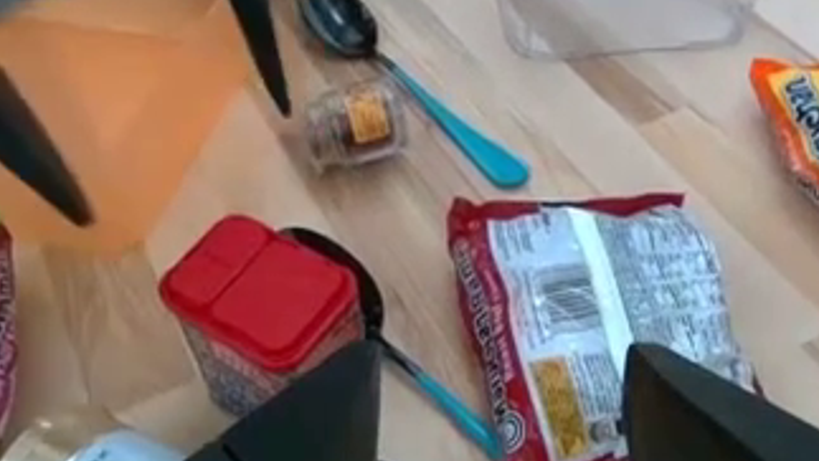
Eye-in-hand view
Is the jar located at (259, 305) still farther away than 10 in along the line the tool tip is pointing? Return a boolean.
false

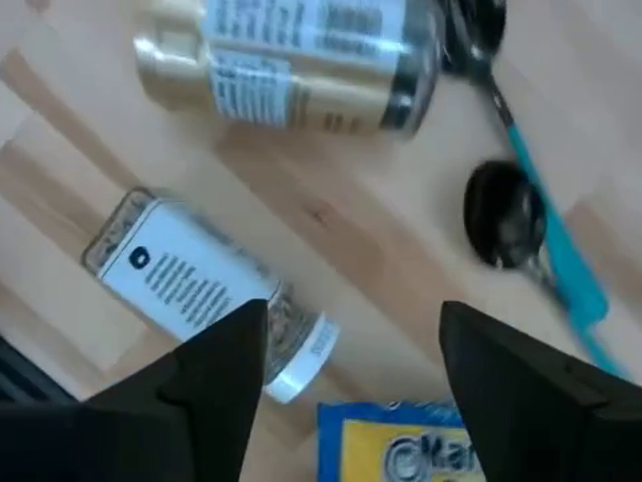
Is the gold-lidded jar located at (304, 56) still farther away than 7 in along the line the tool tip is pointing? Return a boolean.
false

